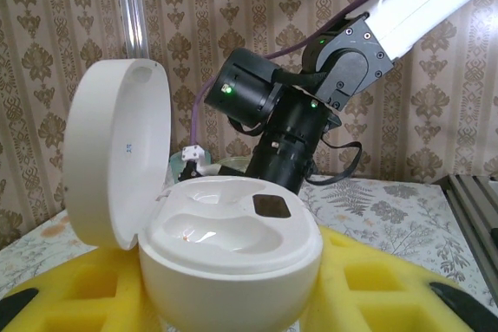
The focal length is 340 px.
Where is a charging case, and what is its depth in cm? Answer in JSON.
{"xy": [232, 245], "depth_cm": 6.5}
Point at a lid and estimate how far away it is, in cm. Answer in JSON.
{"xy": [110, 104], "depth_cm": 5.6}
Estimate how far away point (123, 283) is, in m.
0.063
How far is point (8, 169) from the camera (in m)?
0.587
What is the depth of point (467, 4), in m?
0.616
